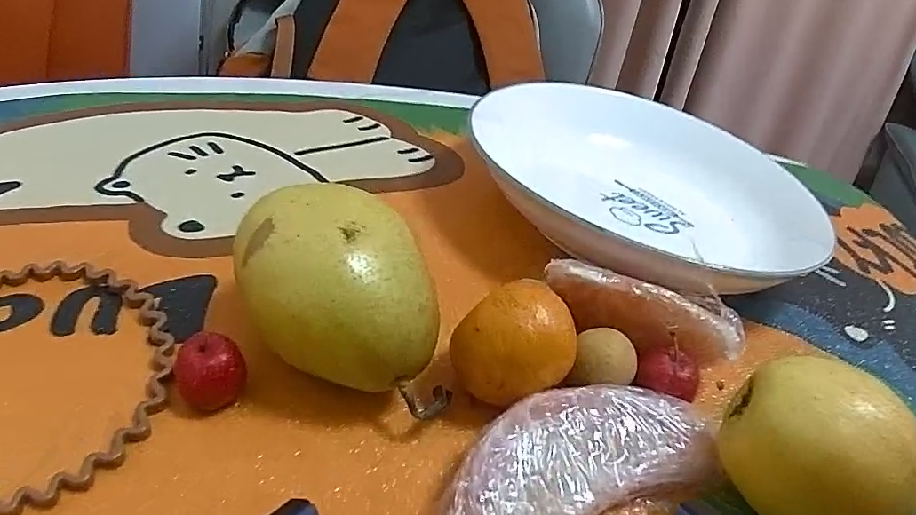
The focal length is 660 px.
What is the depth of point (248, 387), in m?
0.210
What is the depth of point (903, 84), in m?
1.703
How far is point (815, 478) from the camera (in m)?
0.177
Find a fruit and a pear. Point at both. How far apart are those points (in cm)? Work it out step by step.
Fruit: pixel (823, 447), depth ~ 17.5 cm
Pear: pixel (329, 267), depth ~ 18.6 cm
Gap across the image ~ 15.3 cm
Depth gap = 18.6 - 17.5 = 1.1 cm
Straight-line distance = sqrt(gap across the image**2 + depth gap**2) = sqrt(15.3**2 + 1.1**2) = 15.3 cm
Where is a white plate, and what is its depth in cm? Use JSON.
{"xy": [635, 186], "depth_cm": 37.3}
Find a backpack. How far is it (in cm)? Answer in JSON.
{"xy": [418, 19], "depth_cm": 63.1}
